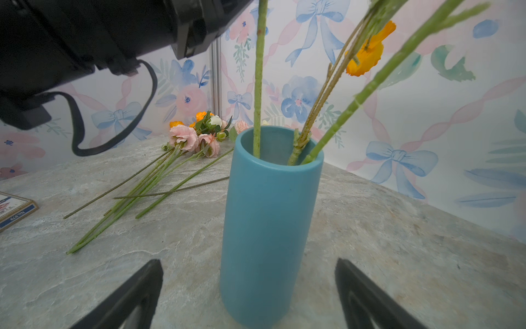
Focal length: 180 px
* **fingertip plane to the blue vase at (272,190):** 5 centimeters
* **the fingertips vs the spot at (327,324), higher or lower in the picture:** Higher
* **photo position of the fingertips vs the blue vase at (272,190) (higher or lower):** Lower
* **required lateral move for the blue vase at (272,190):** Right
